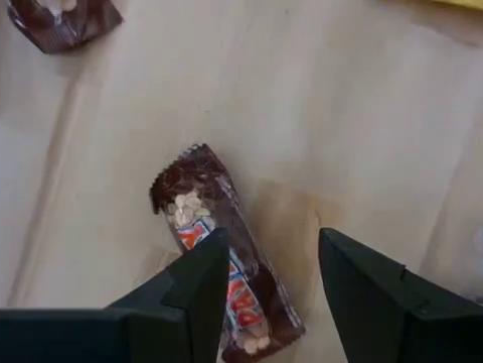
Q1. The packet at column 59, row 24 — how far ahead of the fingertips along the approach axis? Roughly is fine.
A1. 6 centimeters.

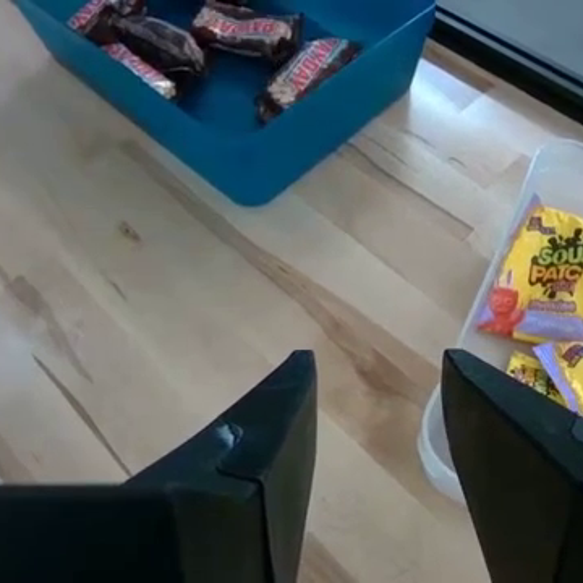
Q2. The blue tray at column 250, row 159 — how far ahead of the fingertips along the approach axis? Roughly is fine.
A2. 20 centimeters.

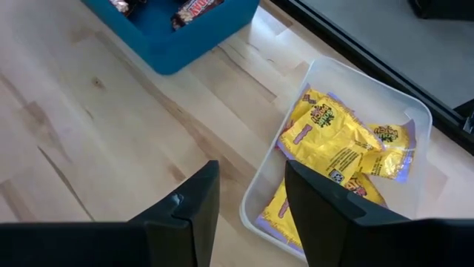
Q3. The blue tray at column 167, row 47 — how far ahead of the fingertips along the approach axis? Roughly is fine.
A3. 16 centimeters.

